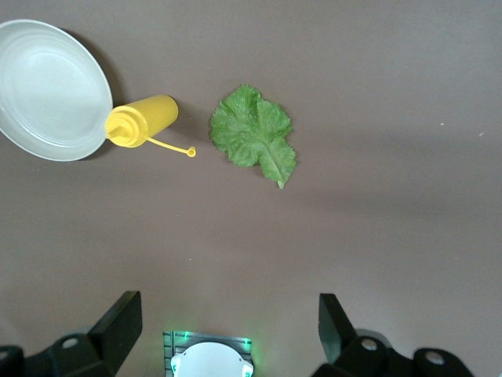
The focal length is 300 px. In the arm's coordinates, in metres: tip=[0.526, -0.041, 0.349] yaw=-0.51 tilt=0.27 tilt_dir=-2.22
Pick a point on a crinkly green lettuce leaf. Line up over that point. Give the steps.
Crinkly green lettuce leaf: at (252, 133)
Where the gripper would land: (251, 147)
Gap right in the picture ≈ 0.001 m
Gap up in the picture ≈ 0.021 m
Picture right, in the arm's axes = (cos(yaw), sin(yaw)) = (cos(-0.51), sin(-0.51)) = (0.873, -0.488)
Picture up, in the arm's axes = (-sin(yaw), cos(yaw)) = (0.488, 0.873)
Move = gap right * picture right + gap up * picture up = 0.001 * (0.873, -0.488) + 0.021 * (0.488, 0.873) = (0.011, 0.018) m
Goal = tip + move = (0.526, -0.041) + (0.011, 0.018) = (0.537, -0.023) m
Length of the move = sqrt(0.011^2 + 0.018^2) = 0.021 m
Lined up to begin with (within 0.02 m)? 0.021 >= 0.02, so no
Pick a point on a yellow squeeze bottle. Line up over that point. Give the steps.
Yellow squeeze bottle: at (141, 120)
Where the gripper would land: (251, 147)
Gap right in the picture ≈ -0.120 m
Gap up in the picture ≈ 0.062 m
Picture right, in the arm's axes = (cos(yaw), sin(yaw)) = (cos(-0.51), sin(-0.51)) = (0.873, -0.488)
Picture up, in the arm's axes = (-sin(yaw), cos(yaw)) = (0.488, 0.873)
Move = gap right * picture right + gap up * picture up = -0.120 * (0.873, -0.488) + 0.062 * (0.488, 0.873) = (-0.075, 0.113) m
Goal = tip + move = (0.526, -0.041) + (-0.075, 0.113) = (0.451, 0.072) m
Length of the move = sqrt((-0.075)^2 + 0.113^2) = 0.136 m
Lined up to begin with (within 0.02 m)? 0.136 >= 0.02, so no
